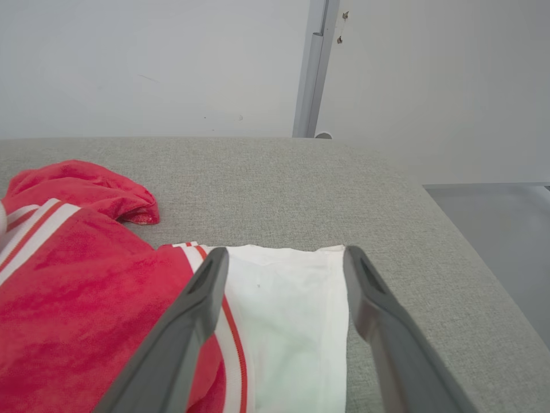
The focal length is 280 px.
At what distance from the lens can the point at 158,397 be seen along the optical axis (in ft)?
0.202

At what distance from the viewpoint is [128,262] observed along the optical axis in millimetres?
160

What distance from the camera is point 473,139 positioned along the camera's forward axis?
2.308 ft

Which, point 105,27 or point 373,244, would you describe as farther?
point 105,27

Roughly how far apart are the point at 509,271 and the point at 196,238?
0.859 meters

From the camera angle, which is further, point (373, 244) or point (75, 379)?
point (373, 244)

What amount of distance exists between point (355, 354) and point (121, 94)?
489mm

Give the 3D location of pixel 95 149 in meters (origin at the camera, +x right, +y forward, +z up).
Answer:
(-0.202, 0.318, 0.064)

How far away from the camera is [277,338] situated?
6.87 inches

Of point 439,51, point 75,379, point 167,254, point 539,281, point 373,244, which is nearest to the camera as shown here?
point 75,379

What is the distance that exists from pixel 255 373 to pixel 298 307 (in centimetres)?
4.8

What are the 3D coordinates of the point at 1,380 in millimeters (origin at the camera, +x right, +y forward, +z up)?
(-117, 115, -74)

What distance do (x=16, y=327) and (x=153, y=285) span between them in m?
0.061

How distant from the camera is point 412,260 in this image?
25.0 cm

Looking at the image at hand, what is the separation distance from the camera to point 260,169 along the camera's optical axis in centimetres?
32.1

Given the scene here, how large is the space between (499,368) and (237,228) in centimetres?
21.9

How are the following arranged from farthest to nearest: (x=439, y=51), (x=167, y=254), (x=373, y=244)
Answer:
(x=439, y=51) → (x=373, y=244) → (x=167, y=254)

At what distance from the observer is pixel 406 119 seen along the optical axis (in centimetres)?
63.6

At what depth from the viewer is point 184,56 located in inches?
17.19

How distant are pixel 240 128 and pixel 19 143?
1.053ft

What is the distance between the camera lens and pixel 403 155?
2.307ft

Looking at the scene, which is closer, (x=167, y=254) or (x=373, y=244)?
(x=167, y=254)

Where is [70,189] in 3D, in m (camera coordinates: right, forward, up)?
(-0.151, 0.208, 0.012)
